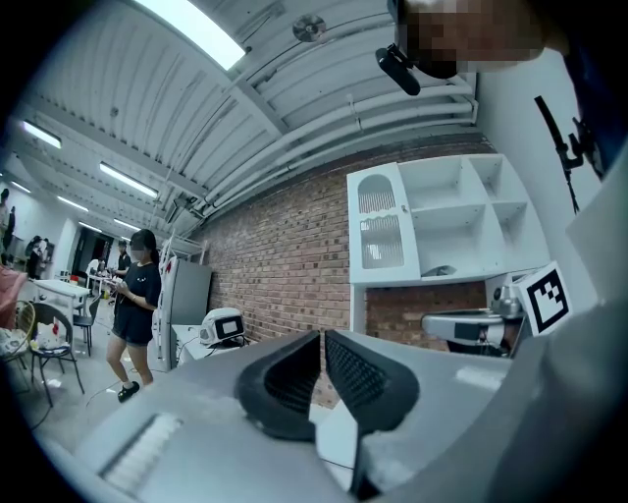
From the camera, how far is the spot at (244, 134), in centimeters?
134.6 cm.

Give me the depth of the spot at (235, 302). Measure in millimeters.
1526 mm.

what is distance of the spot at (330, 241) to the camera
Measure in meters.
1.131 m.

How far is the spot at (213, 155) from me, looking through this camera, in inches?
61.8 in.

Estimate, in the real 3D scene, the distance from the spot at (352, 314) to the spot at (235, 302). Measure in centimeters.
145.3 cm.

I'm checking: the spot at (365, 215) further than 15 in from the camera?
Yes.

